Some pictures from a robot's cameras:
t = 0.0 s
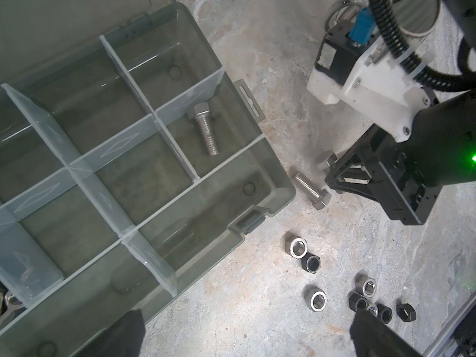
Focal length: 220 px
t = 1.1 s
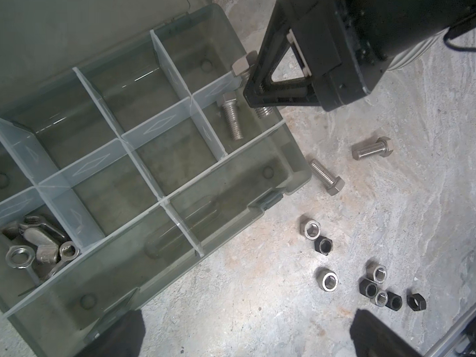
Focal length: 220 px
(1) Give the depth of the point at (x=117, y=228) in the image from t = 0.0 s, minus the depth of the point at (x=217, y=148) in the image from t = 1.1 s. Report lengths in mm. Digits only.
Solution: -61
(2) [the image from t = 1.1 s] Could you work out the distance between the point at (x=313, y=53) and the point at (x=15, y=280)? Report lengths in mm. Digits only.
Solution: 297
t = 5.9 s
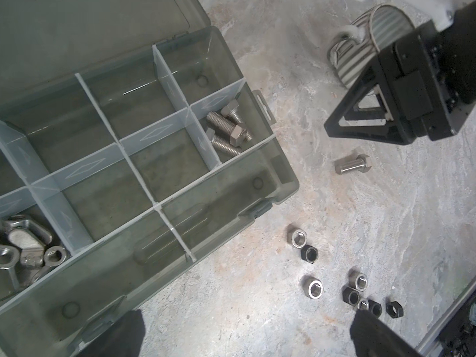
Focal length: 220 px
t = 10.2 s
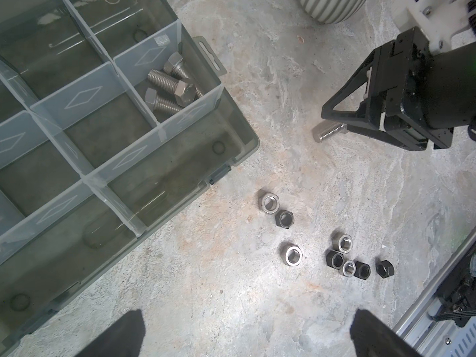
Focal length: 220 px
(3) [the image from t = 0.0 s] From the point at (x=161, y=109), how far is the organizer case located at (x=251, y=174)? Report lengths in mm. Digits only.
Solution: 117
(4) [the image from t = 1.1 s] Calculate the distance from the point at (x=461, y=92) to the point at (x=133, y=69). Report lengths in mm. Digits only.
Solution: 505
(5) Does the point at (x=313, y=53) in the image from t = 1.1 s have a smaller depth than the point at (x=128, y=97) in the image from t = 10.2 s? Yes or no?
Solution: Yes.
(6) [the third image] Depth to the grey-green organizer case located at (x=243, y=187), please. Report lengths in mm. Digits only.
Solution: 292
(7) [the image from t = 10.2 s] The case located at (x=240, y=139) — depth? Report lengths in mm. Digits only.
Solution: 272
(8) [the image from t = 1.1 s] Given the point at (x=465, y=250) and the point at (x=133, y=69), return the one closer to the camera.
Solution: point at (x=133, y=69)
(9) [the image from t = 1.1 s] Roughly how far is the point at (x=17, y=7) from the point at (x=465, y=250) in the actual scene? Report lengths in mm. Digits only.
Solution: 667
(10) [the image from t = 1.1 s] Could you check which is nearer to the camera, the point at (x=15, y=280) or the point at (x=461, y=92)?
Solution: point at (x=15, y=280)
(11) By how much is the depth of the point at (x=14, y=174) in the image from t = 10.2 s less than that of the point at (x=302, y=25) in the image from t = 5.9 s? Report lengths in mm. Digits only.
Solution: 132
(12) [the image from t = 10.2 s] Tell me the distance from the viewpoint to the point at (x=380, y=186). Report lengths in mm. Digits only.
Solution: 337
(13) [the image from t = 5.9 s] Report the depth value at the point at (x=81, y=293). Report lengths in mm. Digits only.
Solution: 231
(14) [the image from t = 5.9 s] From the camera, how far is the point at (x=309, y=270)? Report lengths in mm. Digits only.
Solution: 306
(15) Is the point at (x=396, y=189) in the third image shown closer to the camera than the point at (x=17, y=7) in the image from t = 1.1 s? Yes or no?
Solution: No.
